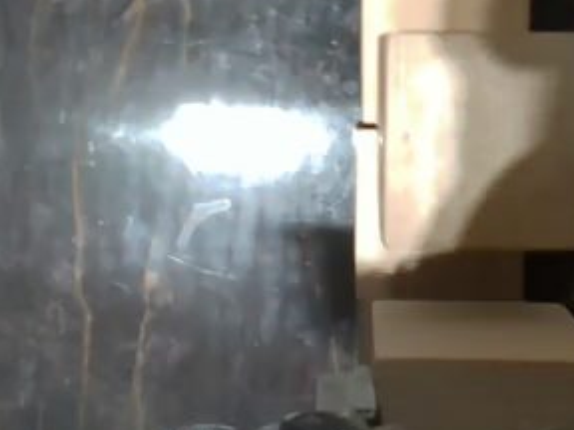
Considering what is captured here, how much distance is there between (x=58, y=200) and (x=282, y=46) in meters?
0.093

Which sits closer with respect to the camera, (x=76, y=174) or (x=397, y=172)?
(x=397, y=172)

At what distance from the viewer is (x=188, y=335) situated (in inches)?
12.52

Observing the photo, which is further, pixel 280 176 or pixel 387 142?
pixel 280 176

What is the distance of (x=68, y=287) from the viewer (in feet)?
1.045

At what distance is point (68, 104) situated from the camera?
1.018 ft

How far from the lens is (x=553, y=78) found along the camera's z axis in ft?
0.674

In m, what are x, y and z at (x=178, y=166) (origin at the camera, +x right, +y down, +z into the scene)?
(-0.037, -0.017, 0.311)

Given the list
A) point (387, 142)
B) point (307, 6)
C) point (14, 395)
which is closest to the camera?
point (387, 142)

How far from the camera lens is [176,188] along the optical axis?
1.023ft

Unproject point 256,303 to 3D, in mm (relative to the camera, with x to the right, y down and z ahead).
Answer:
(-11, 31, 315)

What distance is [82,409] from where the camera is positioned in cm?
32.4

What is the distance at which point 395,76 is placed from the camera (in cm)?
20.8

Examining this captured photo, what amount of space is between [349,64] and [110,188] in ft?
0.303

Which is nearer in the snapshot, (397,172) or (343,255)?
(397,172)

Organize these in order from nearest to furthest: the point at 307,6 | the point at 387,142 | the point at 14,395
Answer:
the point at 387,142 < the point at 307,6 < the point at 14,395

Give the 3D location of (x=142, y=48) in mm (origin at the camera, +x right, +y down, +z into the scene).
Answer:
(-49, -56, 306)

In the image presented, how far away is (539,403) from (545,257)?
143mm

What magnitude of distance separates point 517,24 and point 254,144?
0.100 metres

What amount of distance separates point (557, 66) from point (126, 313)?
17.8 cm

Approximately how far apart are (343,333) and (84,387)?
0.093 metres

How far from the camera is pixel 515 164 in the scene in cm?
20.9

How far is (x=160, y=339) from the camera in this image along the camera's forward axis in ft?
1.046
